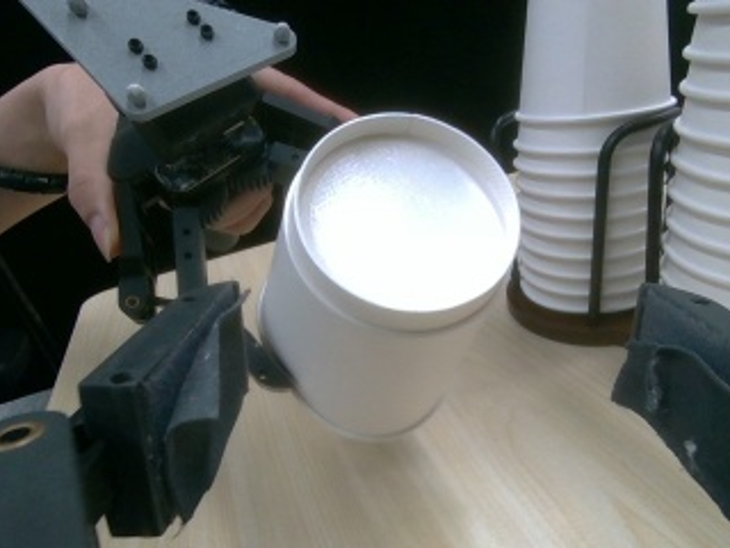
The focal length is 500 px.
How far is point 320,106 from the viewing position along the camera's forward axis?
0.229 m

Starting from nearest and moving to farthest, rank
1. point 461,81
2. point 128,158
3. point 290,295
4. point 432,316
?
point 432,316 → point 290,295 → point 128,158 → point 461,81

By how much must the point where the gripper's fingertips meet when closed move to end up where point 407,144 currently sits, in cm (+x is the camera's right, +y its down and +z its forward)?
(-0.3, -4.2, 2.5)

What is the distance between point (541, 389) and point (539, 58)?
0.178 meters

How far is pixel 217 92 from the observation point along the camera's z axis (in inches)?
6.69

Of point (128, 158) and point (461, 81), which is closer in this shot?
point (128, 158)

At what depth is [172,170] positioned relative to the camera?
0.645 feet

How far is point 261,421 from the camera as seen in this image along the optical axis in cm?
28.4

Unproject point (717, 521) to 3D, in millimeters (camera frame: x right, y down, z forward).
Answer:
(135, 95, 182)

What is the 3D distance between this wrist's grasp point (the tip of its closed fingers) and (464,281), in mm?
15

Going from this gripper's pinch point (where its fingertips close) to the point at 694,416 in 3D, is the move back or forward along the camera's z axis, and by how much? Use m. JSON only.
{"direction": "back", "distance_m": 0.036}

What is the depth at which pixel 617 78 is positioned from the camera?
0.784 ft

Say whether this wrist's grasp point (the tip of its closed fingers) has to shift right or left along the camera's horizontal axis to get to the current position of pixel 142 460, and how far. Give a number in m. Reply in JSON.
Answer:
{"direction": "left", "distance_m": 0.043}

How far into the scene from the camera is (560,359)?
28.4 cm

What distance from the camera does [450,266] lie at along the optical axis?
124mm

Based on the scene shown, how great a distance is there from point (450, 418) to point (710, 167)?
0.166 m

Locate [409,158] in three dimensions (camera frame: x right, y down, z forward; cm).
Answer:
(1.2, -3.1, 13.5)

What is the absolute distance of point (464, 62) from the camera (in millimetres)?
1192

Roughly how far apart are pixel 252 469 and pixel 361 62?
107.3 centimetres

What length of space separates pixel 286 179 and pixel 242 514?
0.503 feet

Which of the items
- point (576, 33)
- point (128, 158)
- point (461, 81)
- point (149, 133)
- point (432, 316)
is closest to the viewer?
point (432, 316)

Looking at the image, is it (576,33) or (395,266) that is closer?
(395,266)

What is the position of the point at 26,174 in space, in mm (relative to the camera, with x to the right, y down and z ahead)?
(-166, -49, 250)

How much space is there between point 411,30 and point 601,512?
1160 mm

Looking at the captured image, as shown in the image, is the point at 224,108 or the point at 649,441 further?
the point at 649,441

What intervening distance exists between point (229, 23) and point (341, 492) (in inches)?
7.75

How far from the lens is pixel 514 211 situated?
12.9cm
